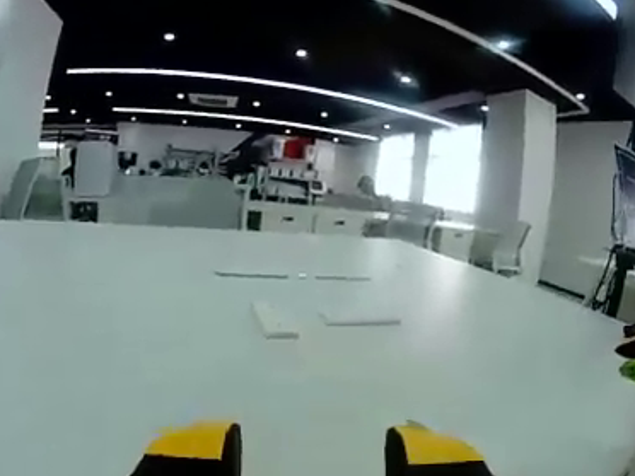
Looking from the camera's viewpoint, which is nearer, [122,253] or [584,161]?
[122,253]

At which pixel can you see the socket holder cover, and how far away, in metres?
(273, 321), 0.427 metres

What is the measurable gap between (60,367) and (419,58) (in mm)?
4624

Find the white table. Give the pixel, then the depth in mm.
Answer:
(26, 379), 202 mm

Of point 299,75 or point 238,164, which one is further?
point 238,164

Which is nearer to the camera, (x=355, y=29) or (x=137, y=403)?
(x=137, y=403)

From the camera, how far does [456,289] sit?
0.710 m

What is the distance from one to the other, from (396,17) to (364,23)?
1.237 feet

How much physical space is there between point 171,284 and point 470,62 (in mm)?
4386

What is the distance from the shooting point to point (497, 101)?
4165mm

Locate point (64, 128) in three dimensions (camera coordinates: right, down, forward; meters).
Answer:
(-4.412, -1.982, 4.989)

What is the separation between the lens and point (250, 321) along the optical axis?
0.417 m

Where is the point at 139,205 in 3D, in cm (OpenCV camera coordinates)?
(-66.2, -12.6, 122.7)

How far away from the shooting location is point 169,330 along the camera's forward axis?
35.7cm

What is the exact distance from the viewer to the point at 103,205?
83.15 inches

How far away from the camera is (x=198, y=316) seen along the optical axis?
410mm

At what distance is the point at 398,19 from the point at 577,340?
11.935 feet

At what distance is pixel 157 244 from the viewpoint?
2.635 ft

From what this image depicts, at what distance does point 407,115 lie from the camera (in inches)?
224.89
